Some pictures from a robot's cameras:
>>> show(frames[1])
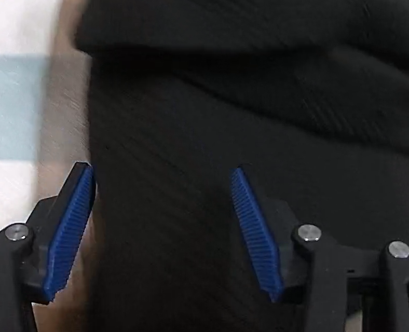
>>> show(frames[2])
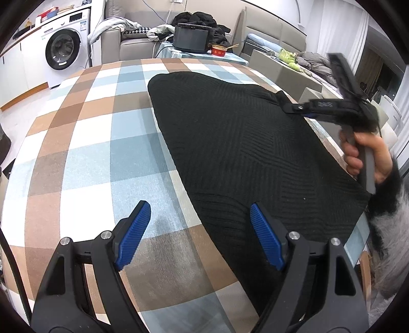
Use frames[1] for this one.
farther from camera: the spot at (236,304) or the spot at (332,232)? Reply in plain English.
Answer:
The spot at (332,232).
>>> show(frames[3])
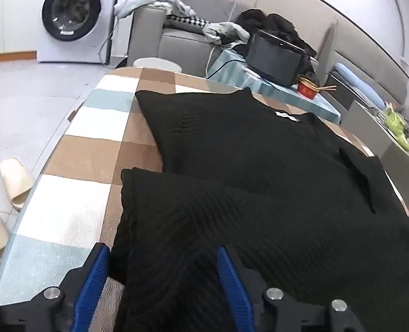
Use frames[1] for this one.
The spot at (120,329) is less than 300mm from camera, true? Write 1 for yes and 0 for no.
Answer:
1
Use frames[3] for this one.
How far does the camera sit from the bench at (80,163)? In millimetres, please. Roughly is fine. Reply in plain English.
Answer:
Maybe 196mm.
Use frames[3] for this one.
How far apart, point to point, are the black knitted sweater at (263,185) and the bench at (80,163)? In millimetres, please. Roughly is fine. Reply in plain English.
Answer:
About 181mm, straight-line.
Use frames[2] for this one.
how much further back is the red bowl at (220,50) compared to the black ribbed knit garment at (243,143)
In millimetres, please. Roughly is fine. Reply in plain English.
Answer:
It's 745mm deeper.
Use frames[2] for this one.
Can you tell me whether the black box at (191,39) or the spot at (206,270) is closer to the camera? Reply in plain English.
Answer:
The spot at (206,270).
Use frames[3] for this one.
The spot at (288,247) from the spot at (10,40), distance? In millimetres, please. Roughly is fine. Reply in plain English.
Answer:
roughly 2337mm
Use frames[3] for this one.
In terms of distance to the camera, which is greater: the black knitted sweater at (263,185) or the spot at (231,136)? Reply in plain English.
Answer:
The spot at (231,136) is deeper.
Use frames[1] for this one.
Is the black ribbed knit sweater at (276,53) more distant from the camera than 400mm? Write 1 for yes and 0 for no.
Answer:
0
